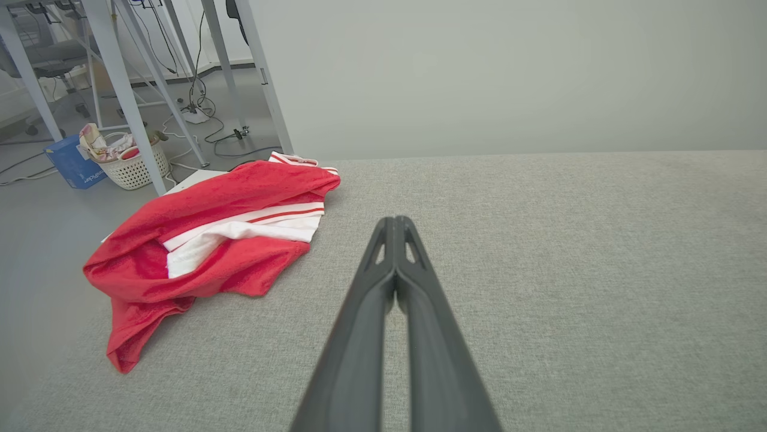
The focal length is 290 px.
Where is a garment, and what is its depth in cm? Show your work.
Location: (208, 242)
Edges: (180, 191), (238, 292)
Span in pixels = sqrt((238 - 180)**2 + (292 - 191)**2) = 116 px
Real span ~ 10.8 cm
Depth = focal length * real span / span in pixels = 290 * 10.8 / 116 = 27.0 cm
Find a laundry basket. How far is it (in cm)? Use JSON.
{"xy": [126, 171], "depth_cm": 112.3}
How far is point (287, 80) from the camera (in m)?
0.632
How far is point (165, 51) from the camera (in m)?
2.212
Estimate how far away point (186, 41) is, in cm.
226.1
